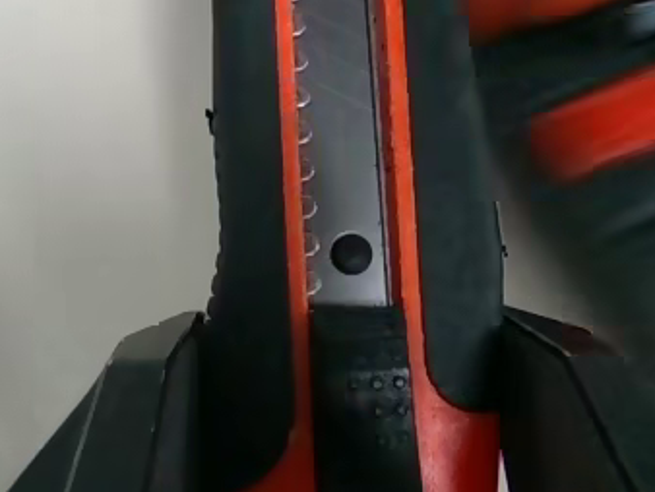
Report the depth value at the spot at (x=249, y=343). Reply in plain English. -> Looks like 4 in.
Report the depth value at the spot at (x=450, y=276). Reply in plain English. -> Looks like 4 in.
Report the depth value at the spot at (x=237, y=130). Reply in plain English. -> Looks like 4 in.
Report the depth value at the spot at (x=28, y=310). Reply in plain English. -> Looks like 6 in.
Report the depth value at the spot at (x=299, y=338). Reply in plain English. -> Looks like 4 in.
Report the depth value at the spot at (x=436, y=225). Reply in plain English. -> Looks like 4 in.
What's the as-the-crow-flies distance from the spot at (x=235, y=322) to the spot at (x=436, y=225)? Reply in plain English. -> Looks like 1 in.
